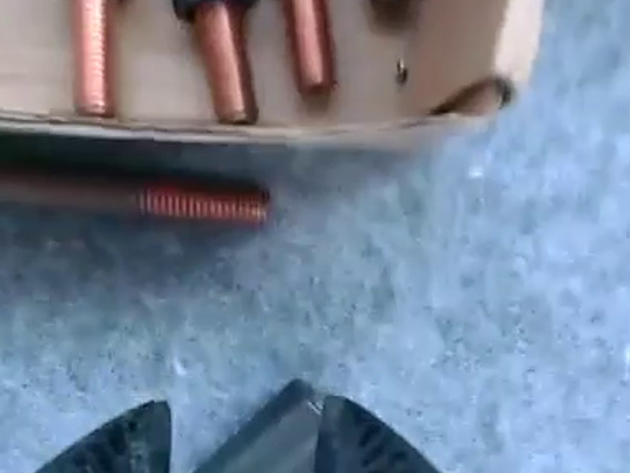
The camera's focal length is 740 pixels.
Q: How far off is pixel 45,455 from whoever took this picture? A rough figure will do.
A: 174mm
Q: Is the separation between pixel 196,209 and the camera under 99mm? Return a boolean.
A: false
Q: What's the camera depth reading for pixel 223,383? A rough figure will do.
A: 172mm
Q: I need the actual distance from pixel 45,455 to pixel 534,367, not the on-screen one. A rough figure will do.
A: 117mm
